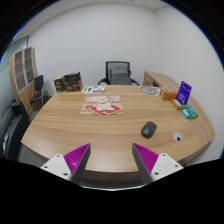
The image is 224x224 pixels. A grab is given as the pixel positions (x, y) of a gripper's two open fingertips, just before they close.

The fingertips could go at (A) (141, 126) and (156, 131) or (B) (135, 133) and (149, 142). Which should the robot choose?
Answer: A

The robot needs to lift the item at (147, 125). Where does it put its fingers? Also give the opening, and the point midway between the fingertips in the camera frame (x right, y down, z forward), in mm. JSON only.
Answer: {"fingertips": [[142, 125], [155, 134]], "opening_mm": 80, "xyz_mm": [181, 90, 400]}

